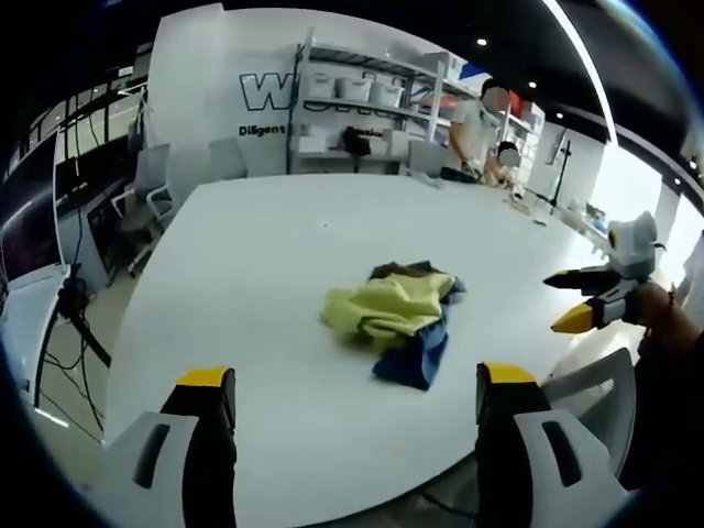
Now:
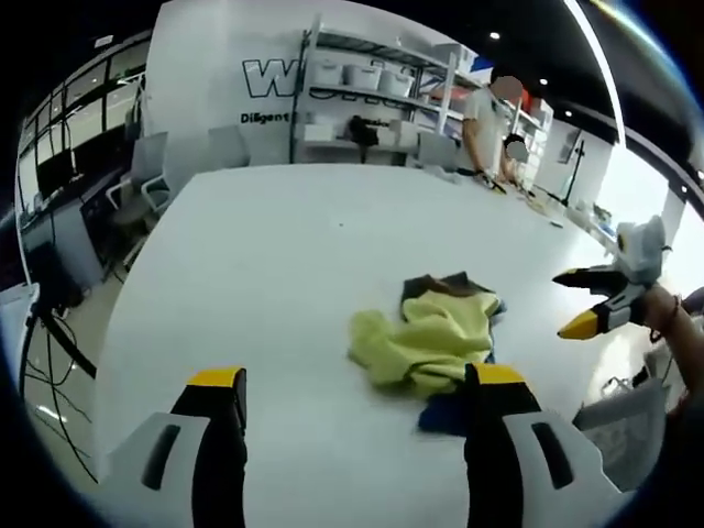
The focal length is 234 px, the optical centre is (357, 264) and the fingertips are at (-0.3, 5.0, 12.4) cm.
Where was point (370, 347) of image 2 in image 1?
[336, 310]
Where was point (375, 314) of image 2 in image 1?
[345, 291]
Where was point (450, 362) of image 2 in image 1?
[397, 320]
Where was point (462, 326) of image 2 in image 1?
[408, 292]
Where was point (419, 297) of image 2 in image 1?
[384, 278]
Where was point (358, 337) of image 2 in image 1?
[328, 305]
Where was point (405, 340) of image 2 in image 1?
[359, 301]
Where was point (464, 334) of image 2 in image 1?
[408, 298]
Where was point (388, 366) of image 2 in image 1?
[348, 323]
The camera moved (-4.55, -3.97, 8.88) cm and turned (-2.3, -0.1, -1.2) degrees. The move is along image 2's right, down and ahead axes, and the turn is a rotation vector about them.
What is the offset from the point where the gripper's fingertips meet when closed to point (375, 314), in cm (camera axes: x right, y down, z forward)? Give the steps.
Match in image 1: (345, 291)
Lens distortion: small
Corrected for the turn = (345, 291) rotated by (2.3, 0.1, 1.2) degrees = (345, 281)
Shift in y = 281 − 314 = -33 px
Pixels from centre = 281 − 264 = 17 px
Depth = (focal length × move down − pixels from centre × move ahead) ÷ shift = (234 × (-3.97) − 17 × 8.88) ÷ (-33) = (-928.98 − 150.96) ÷ (-33) = -1079.94 ÷ (-33) = 32.7 cm
Right of the camera ≈ 2.6 cm
Down from the camera ≈ 7.2 cm
Offset = (right, down, depth) − fingertips = (2.6, 7.2, 32.7) − (-0.3, 5.0, 12.4) = (2.9, 2.2, 20.3) cm
If I closed now, would that point be between the fingertips? no
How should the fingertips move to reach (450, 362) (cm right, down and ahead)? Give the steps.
Match in image 1: (397, 320)
Lens distortion: too large to triangulate
Depth by eye ≈ 21.8 cm
Right of the camera ≈ 9.9 cm
Down from the camera ≈ 10.4 cm
Offset = (right, down, depth) − fingertips = (9.9, 10.4, 21.8) − (-0.3, 5.0, 12.4) = (10.2, 5.4, 9.4) cm
If I closed now, would that point be between the fingertips? no
